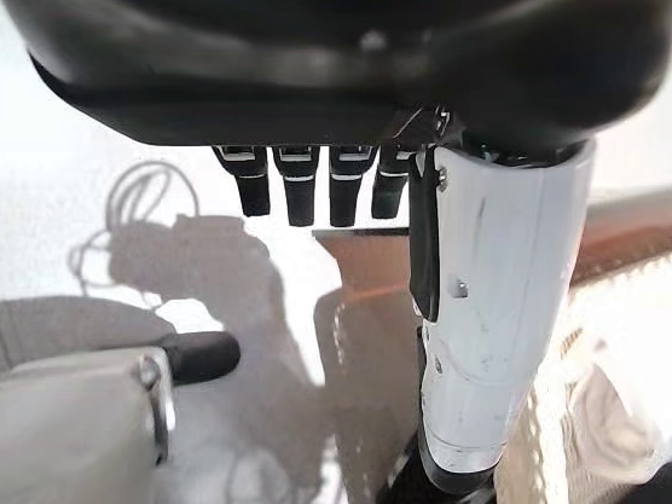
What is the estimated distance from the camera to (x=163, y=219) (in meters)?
0.53

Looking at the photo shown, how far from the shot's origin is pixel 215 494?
1.699 ft

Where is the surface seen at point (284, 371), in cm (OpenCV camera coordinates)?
(-7.5, 17.2, 56.8)

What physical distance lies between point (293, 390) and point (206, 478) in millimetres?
154

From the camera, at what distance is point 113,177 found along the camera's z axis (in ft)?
1.68

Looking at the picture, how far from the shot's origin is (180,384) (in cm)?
51.7

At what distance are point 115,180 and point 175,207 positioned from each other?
0.265 ft

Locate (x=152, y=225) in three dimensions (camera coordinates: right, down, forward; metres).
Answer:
(-0.246, -0.036, 0.524)

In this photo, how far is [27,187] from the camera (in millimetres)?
475

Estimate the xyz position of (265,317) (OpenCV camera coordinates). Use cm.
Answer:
(-10.3, 9.4, 56.7)

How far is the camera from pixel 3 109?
47.6cm

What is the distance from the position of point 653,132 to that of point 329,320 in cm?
98.1

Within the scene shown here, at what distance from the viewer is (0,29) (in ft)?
1.59

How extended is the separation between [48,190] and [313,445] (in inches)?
19.24

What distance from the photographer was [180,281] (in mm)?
530

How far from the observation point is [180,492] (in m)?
0.51

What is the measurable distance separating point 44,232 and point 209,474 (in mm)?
372

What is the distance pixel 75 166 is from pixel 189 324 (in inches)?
9.82
